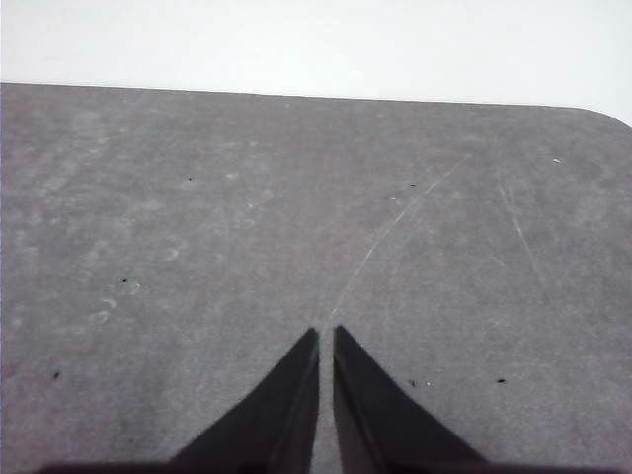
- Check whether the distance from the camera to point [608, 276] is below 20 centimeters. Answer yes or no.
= No.
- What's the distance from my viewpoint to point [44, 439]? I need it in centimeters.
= 21.3
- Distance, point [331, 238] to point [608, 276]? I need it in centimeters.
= 22.5
